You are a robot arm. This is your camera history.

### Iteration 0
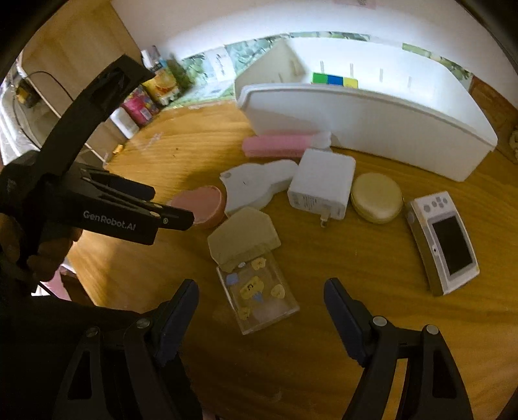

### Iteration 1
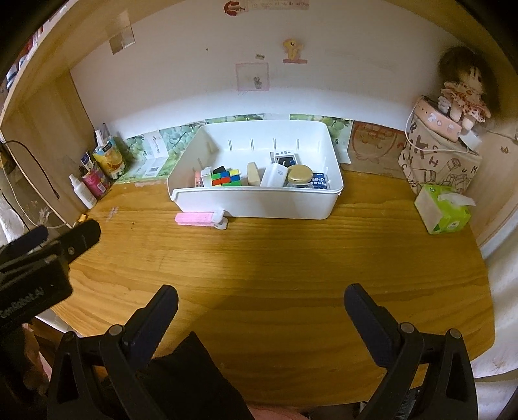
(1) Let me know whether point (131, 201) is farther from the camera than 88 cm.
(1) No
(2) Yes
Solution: 1
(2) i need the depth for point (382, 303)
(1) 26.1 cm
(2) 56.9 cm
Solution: 1
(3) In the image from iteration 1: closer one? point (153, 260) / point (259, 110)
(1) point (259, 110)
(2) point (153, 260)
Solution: 2
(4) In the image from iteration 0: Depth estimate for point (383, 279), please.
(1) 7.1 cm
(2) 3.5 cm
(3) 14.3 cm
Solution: 3
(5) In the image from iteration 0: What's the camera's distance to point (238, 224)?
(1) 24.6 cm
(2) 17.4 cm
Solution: 2
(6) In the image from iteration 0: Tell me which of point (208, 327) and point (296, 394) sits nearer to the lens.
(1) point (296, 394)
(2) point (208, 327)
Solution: 1
